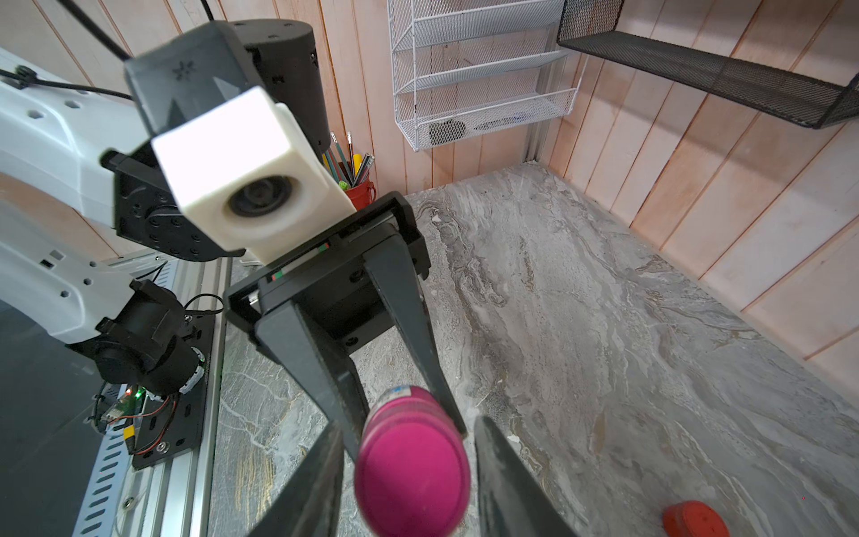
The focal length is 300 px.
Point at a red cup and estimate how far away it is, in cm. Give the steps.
Position in the image: (413, 476)
Endpoints: (357, 461), (467, 461)
Size in the image = 467 - 357 = 110 px
Actual size ≈ 2.9 cm
Distance = focal length * actual size / size in the image = 300 * 2.9 / 110 = 7.9 cm
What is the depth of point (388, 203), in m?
0.159
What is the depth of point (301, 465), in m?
0.074
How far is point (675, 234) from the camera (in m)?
0.510
